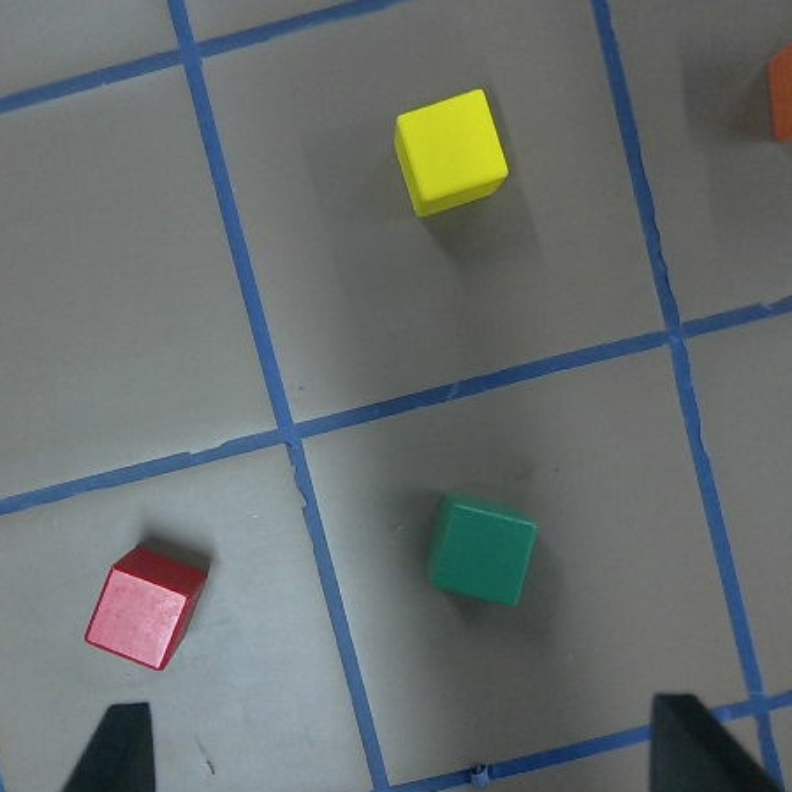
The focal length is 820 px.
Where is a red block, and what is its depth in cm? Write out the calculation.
Location: (148, 597)
Edges: (125, 657), (165, 556)
Size in the image = √((165 − 125)² + (657 − 556)²) = 109 px
Actual size ≈ 6.4 cm
Depth = focal length × actual size ÷ size in the image = 820 × 6.4 ÷ 109 = 48.1 cm
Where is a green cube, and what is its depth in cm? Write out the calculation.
Location: (481, 542)
Edges: (434, 537), (529, 562)
Size in the image = √((529 − 434)² + (562 − 537)²) = 98 px
Actual size ≈ 5.4 cm
Depth = focal length × actual size ÷ size in the image = 820 × 5.4 ÷ 98 = 45.2 cm
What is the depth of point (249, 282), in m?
0.496
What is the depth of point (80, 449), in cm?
50.6
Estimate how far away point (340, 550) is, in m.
0.505
